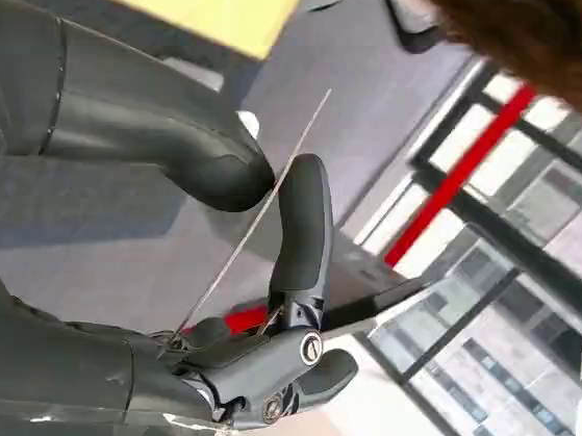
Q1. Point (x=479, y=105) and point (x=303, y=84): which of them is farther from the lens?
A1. Point (x=479, y=105).

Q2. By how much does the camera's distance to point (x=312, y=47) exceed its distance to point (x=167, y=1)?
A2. Roughly 155 centimetres.

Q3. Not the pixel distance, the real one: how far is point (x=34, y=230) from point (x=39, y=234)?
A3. Roughly 3 centimetres.

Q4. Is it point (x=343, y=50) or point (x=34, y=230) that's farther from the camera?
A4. Point (x=343, y=50).

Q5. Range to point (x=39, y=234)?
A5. Roughly 172 centimetres.

